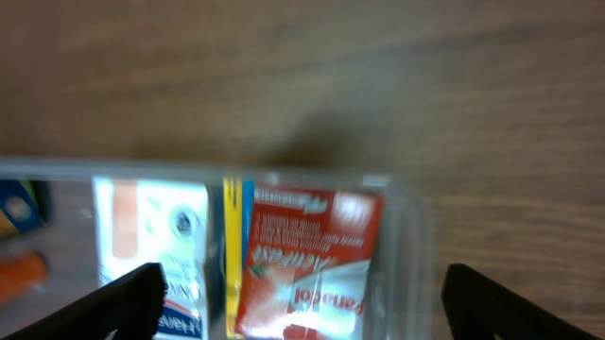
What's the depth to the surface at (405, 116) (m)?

Around 0.220 meters.

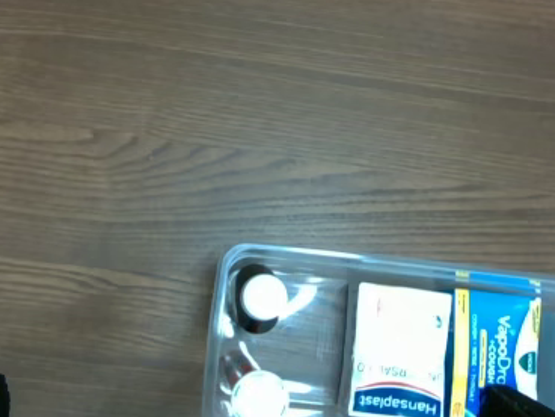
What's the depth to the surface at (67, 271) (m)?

Around 0.406 meters.

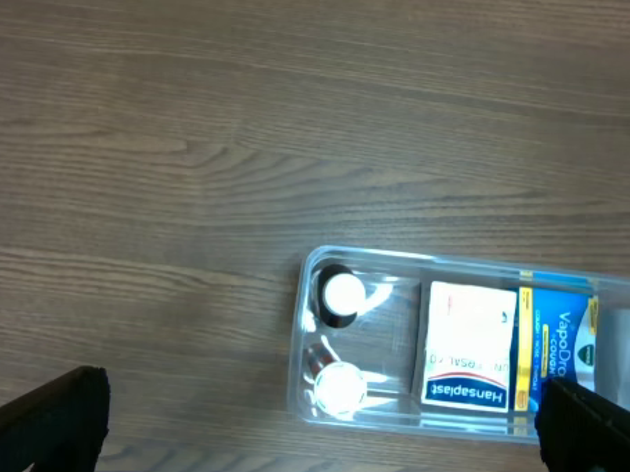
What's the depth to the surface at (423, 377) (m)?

Around 0.397 meters.

